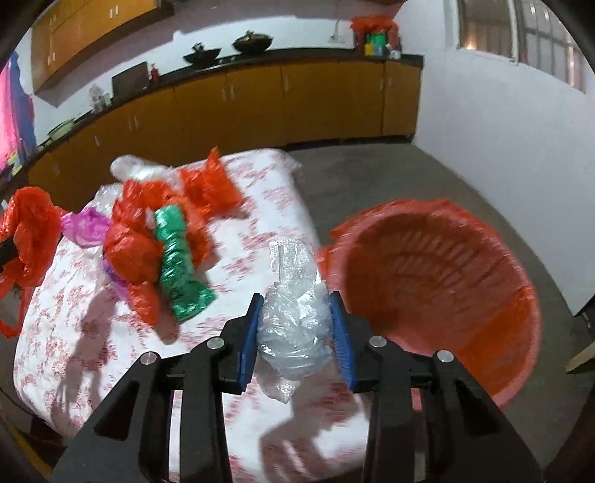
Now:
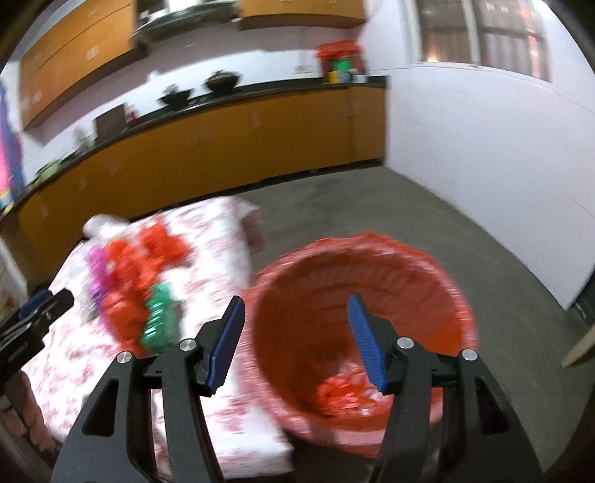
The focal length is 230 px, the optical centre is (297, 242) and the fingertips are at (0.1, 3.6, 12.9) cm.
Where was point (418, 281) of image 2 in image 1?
[484, 255]
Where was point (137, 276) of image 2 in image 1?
[183, 224]
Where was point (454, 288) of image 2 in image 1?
[519, 265]
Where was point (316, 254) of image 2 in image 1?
[397, 215]
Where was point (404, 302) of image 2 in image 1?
[465, 277]
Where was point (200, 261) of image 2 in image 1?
[258, 212]
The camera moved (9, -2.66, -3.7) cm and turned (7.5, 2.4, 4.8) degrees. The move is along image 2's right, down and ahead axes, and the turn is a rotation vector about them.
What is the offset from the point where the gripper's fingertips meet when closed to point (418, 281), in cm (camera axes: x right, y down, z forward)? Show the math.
Same point in image 1: (484, 255)
Lens distortion: too large to triangulate
Estimated depth ≈ 29.5 cm
Right of the camera ≈ 17.4 cm
Down from the camera ≈ 5.7 cm
From the fingertips = (right, down, depth) − fingertips = (17.4, 5.7, 29.5) − (0.1, 3.6, 12.9) = (17.3, 2.1, 16.6) cm
Between the fingers? no
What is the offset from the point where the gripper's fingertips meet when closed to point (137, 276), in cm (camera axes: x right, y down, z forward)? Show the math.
Same point in image 1: (183, 224)
Lens distortion: too large to triangulate
Estimated depth ≈ 26.1 cm
Right of the camera ≈ -22.4 cm
Down from the camera ≈ 4.9 cm
From the fingertips = (right, down, depth) − fingertips = (-22.4, 4.9, 26.1) − (0.1, 3.6, 12.9) = (-22.5, 1.3, 13.2) cm
Between the fingers? no
